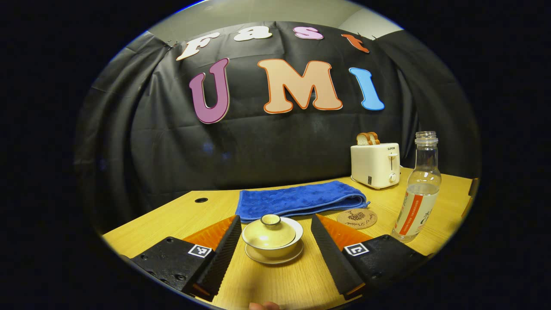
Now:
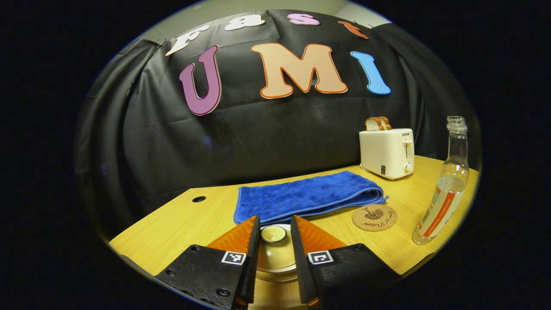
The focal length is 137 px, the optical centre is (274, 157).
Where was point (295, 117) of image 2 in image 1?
[293, 131]
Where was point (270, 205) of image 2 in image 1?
[267, 206]
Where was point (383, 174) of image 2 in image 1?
[369, 184]
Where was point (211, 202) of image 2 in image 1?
[213, 203]
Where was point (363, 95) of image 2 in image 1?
[357, 111]
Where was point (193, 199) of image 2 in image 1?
[195, 200]
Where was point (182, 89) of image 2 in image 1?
[191, 97]
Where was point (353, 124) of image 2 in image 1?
[346, 139]
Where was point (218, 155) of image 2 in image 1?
[222, 162]
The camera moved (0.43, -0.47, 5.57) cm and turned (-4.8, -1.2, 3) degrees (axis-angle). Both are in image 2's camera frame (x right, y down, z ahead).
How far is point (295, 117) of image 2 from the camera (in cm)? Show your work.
Same point in image 1: (293, 131)
Lens distortion: too large to triangulate
Estimated depth ≈ 46.0 cm
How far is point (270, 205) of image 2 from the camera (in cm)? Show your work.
Same point in image 1: (267, 206)
Lens distortion: too large to triangulate
Estimated depth ≈ 27.6 cm
